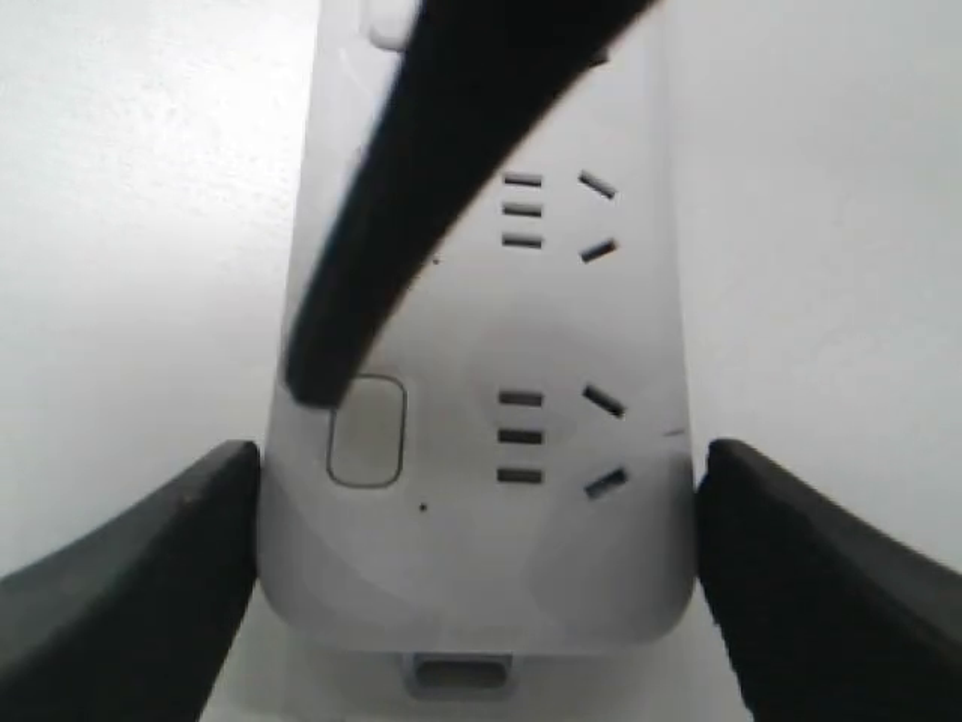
Q1. The end switch: how do the jaws need to move on all three axes to get there (millimeters)?
A1. left: 19mm, up: 17mm, back: 0mm

Q2. how much to nudge the hand left or right for the power strip
I need it in millimeters.
A2. left: 1mm

